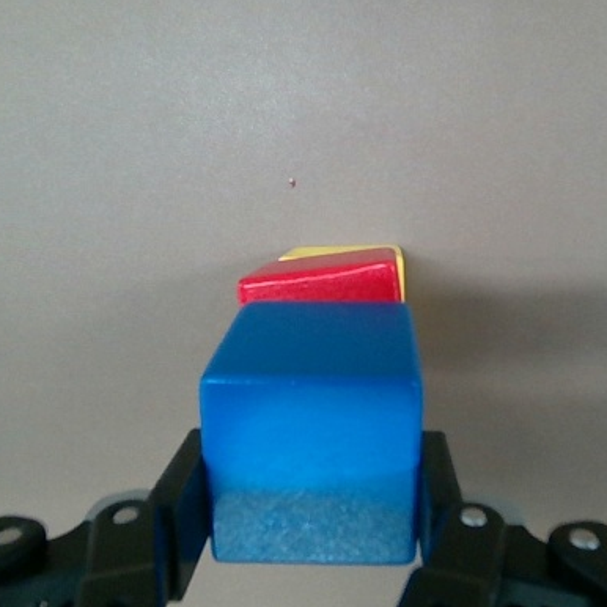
In the OpenGL convention, where the camera looks down the negative z axis, which object has the more negative z value, the blue block at 310,387 or the red block at 362,274? the red block
If a depth image from this camera shows near things brighter, would the red block at 362,274 appear darker than the blue block at 310,387? yes
